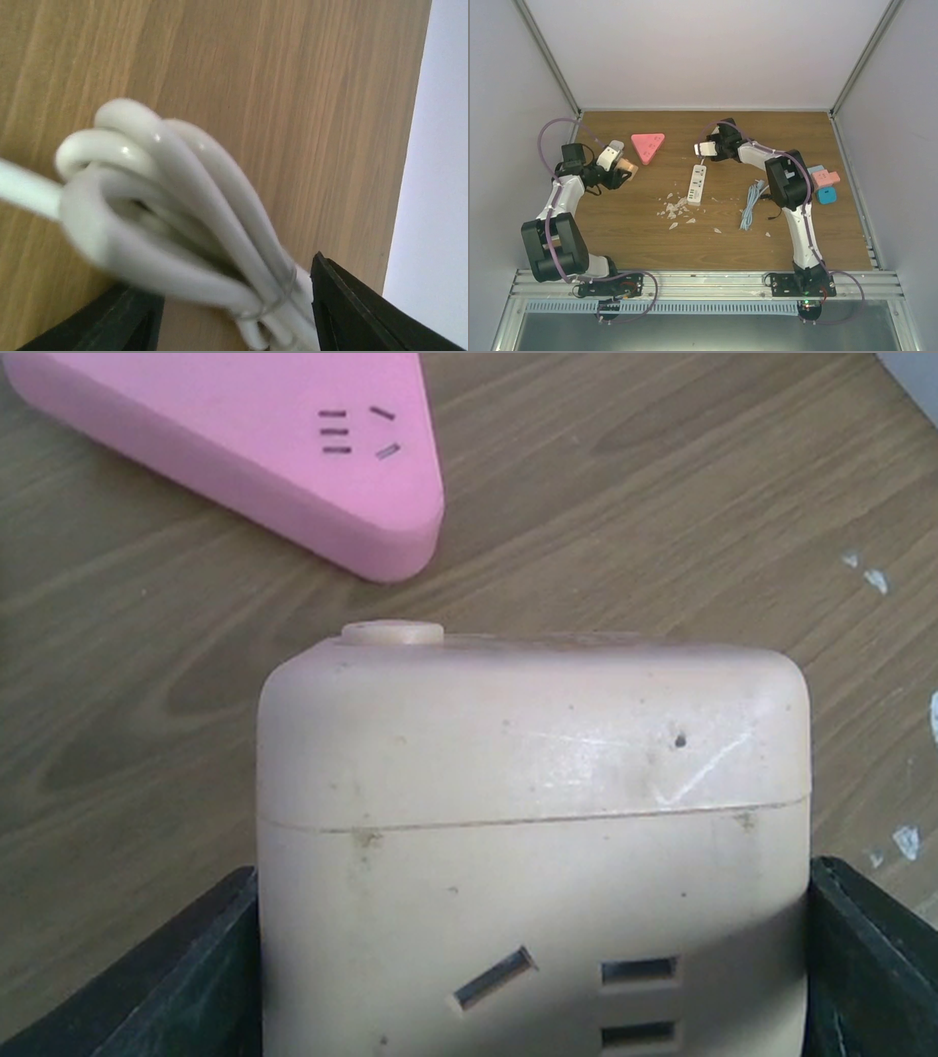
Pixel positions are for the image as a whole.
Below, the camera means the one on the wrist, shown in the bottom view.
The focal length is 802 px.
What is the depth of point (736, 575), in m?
0.256
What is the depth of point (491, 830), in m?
0.075
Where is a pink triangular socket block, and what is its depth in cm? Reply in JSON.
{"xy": [237, 358], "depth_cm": 22.6}
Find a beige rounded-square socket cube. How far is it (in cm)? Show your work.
Position in the image: (531, 825)
Endpoints: (257, 865), (808, 865)
Apparent size = 808 - 257 = 551 px
Actual size: about 5.6 cm
Depth = focal length * actual size / apparent size = 802 * 5.6 / 551 = 8.2 cm
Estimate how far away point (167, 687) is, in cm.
22.6
